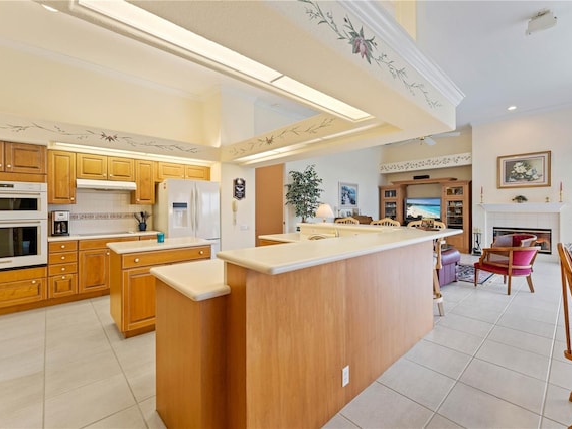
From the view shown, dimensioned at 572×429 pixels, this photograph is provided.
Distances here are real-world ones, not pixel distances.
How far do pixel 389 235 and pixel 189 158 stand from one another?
3592 mm

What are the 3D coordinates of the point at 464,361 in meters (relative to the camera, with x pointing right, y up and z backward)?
(1.49, -1.22, -2.25)

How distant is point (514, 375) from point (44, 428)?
317 centimetres

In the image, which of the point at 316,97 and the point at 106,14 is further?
the point at 316,97

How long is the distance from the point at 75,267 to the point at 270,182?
4.14 m

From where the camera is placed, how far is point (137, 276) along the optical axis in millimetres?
2619

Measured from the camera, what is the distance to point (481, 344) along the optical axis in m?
2.50

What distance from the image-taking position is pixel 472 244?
24.0 ft

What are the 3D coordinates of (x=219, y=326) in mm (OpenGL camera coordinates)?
(-336, -565, -1367)

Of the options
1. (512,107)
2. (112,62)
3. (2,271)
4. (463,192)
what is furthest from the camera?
(463,192)

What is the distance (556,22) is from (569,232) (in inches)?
192

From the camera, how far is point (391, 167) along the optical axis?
367 inches

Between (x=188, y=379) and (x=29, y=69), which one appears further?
(x=29, y=69)

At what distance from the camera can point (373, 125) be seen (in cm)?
282

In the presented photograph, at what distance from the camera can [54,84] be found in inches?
155

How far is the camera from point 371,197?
925 cm

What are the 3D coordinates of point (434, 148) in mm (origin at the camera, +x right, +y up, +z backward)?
(4646, 2062, -8466)

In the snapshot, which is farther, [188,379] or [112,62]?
[112,62]

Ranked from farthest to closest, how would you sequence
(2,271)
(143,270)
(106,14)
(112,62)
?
(112,62) → (2,271) → (143,270) → (106,14)

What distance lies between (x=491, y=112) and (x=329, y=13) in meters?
7.06

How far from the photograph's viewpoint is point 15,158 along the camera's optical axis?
3.31 m

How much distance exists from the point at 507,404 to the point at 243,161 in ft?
14.6

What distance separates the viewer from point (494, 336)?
2.66 meters
